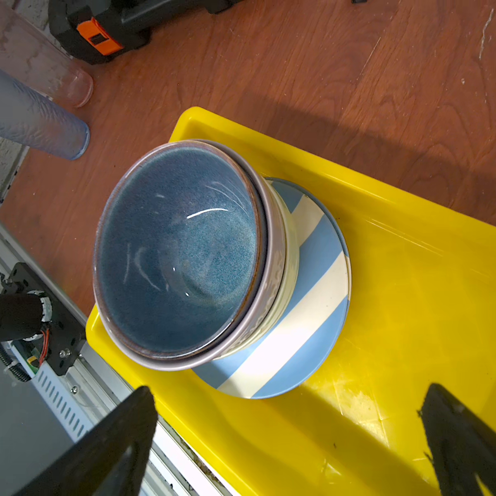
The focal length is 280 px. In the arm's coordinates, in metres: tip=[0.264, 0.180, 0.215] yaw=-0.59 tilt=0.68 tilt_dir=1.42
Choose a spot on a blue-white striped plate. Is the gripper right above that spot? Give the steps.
Blue-white striped plate: at (266, 369)
Going straight down, the gripper lands at: (344, 329)
Error right in the picture ~ -0.075 m
Error up in the picture ~ -0.038 m
Picture right, in the arm's axes = (cos(yaw), sin(yaw)) = (cos(-0.59), sin(-0.59)) = (0.831, -0.556)
Picture up, in the arm's axes = (-sin(yaw), cos(yaw)) = (0.556, 0.831)
Move = error right * picture right + error up * picture up = -0.075 * (0.831, -0.556) + (-0.038) * (0.556, 0.831) = (-0.083, 0.010) m
Goal = tip + move = (0.264, 0.180) + (-0.083, 0.010) = (0.181, 0.190) m
Distance to move = sqrt((-0.083)**2 + 0.010**2) = 0.084 m
Lined up (within 0.02 m)? 0.084 >= 0.02, so no
